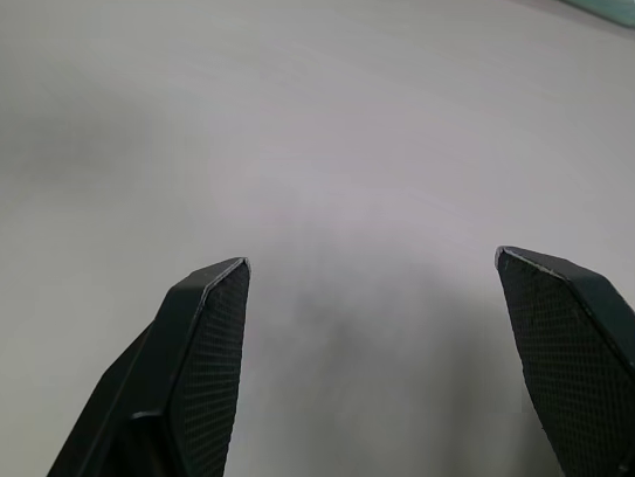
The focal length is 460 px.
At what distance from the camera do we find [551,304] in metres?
0.077

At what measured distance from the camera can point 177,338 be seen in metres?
0.066

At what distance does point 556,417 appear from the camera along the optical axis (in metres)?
0.074

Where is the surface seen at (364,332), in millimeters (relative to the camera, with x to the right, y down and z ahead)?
(15, 29, 142)

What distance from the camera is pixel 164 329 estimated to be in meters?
0.068

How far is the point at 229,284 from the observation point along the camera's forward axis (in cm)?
8.8

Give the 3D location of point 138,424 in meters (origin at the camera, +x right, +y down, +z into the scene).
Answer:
(-0.022, 0.023, 0.057)

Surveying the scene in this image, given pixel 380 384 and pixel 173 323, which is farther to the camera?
pixel 380 384

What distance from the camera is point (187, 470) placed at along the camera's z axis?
6.2 centimetres

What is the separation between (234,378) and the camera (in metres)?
0.085

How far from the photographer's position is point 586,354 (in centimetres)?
6.6

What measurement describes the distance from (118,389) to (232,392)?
25 mm

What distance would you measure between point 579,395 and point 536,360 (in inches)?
0.56

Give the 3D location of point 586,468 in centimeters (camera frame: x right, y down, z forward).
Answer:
(3.9, 3.4, 6.5)

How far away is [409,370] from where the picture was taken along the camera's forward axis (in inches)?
5.24

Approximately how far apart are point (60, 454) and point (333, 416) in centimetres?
7.7
